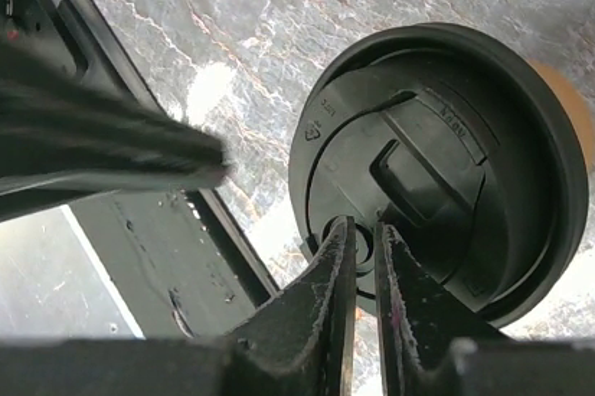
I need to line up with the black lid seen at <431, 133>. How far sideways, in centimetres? Right 1.6 cm
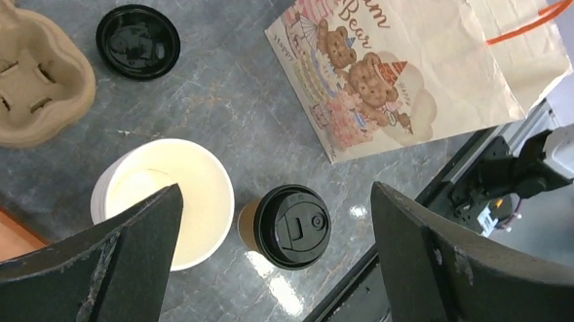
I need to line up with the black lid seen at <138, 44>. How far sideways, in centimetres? Left 16.1 cm
